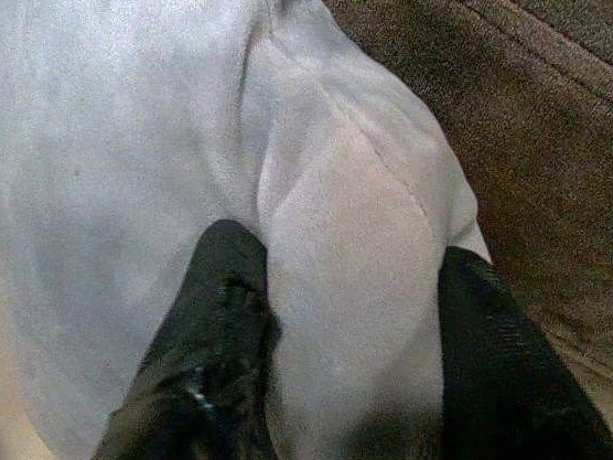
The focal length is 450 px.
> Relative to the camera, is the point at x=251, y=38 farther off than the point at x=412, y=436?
Yes
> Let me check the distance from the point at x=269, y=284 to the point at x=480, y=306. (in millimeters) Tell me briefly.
About 35 millimetres, straight-line.
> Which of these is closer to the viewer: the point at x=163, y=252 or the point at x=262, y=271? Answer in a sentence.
The point at x=262, y=271 is closer.
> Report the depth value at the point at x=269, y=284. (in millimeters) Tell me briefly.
About 79 millimetres from the camera.
